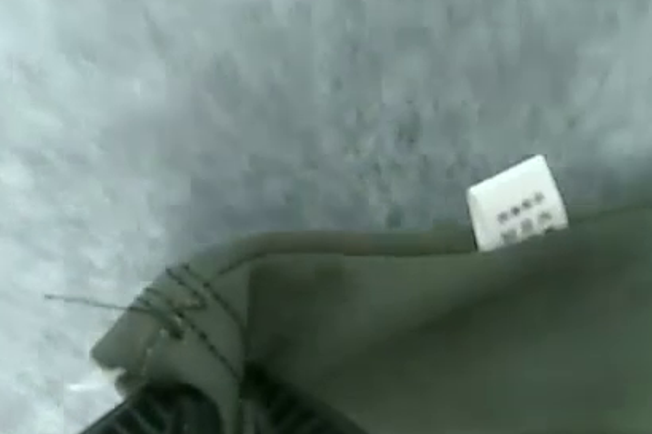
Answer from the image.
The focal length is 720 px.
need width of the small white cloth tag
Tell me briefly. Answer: Close to 1.7 cm.
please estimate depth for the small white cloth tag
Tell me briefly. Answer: About 13.8 cm from the camera.
